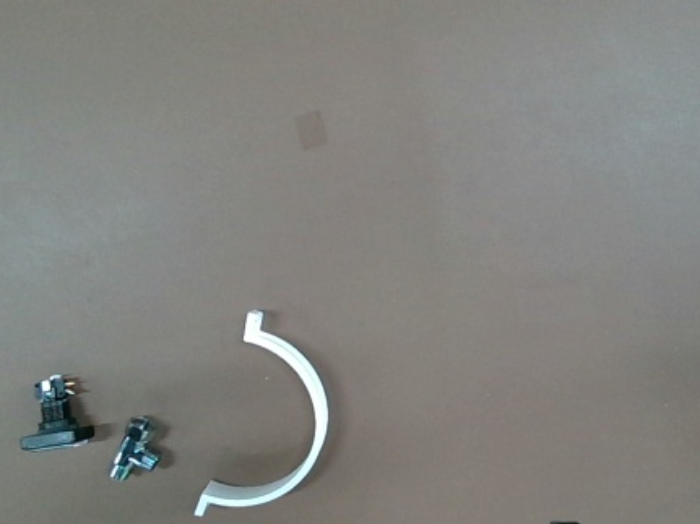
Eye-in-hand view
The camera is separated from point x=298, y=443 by 22.8 inches.
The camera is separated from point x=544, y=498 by 21.7 inches.
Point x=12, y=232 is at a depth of 23.7 inches.
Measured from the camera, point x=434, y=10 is 21.3 inches away.
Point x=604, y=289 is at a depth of 21.1 inches.
